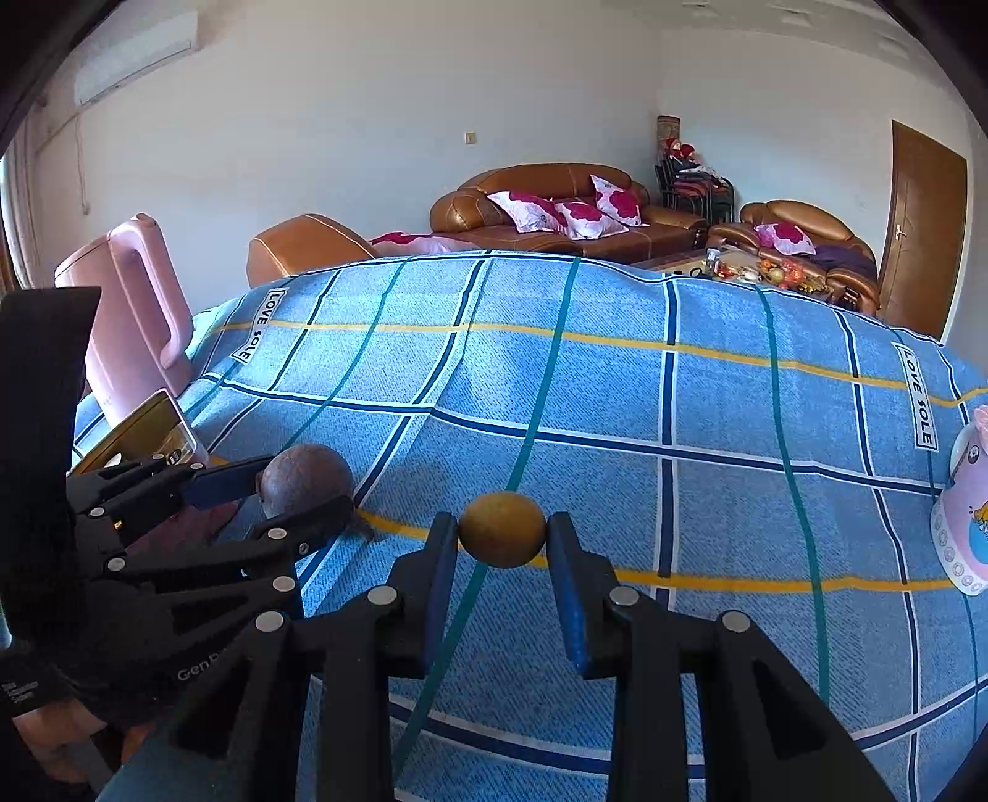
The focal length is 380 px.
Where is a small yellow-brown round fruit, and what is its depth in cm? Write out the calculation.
Location: (502, 527)
Edge pixels: (502, 491), (502, 567)
Span in pixels = 567 − 491 = 76 px
Physical span ≈ 2.5 cm
Depth = focal length × physical span ÷ span in pixels = 380 × 2.5 ÷ 76 = 12.5 cm
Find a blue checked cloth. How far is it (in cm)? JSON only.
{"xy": [725, 441], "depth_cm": 19.1}
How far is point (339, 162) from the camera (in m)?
1.69
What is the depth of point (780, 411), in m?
0.20
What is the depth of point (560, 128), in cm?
236.4
